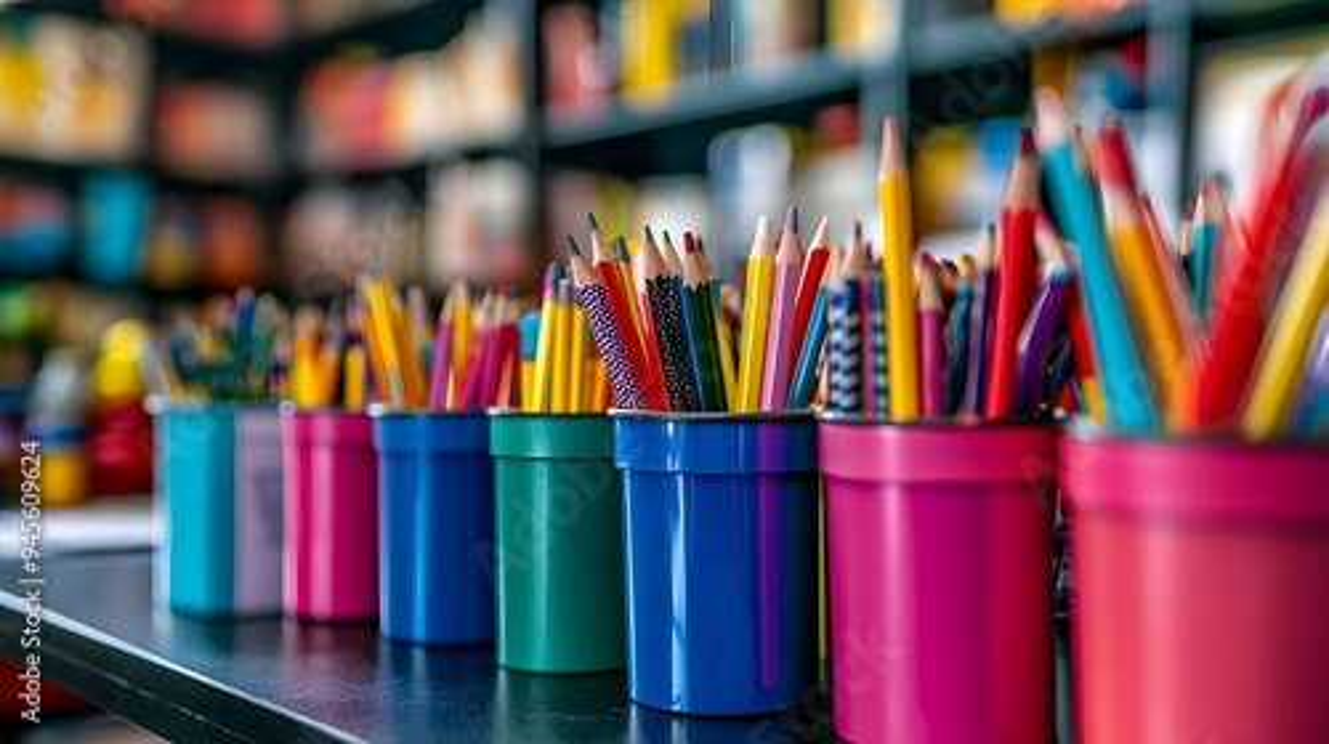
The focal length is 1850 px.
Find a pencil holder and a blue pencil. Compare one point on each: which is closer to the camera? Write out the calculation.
Pencil holder: pixel (718, 559), depth ≈ 61.8 cm
Blue pencil: pixel (1093, 272), depth ≈ 51.2 cm
Depths: 51.2 < 61.8
Closer to the camera: blue pencil
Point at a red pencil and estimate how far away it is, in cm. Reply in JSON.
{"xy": [1014, 275], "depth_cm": 56.6}
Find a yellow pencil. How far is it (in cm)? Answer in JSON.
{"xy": [899, 275], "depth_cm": 57.3}
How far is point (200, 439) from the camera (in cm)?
86.4
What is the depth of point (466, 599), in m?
0.738
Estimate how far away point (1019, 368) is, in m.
0.570
